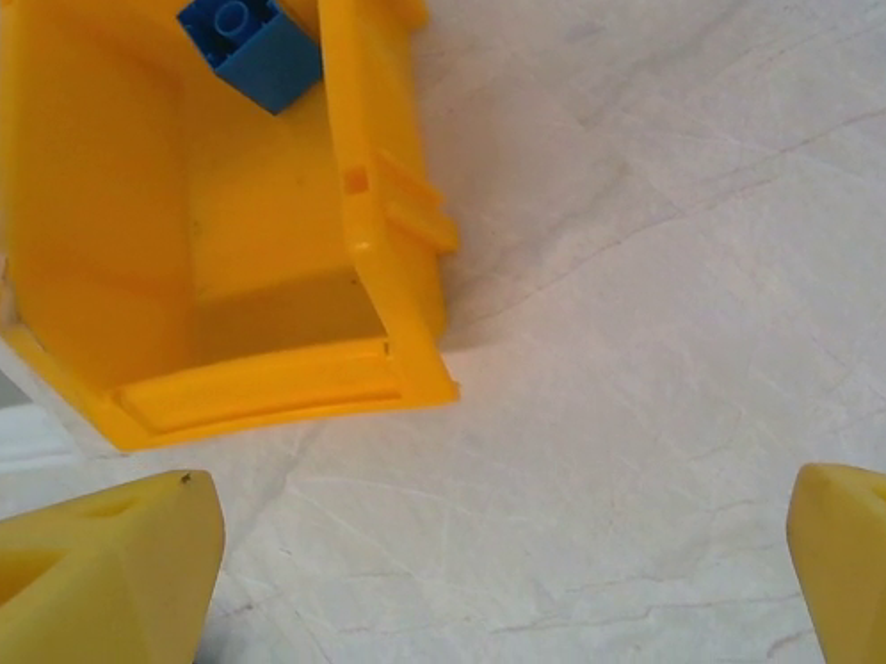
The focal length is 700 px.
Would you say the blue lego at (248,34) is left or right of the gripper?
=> Confirmed: left.
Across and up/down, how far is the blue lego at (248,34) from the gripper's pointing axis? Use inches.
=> It's 3.4 inches to the left and 1.2 inches up.
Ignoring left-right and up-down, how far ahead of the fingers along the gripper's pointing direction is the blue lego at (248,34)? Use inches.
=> Approximately 7.1 inches.
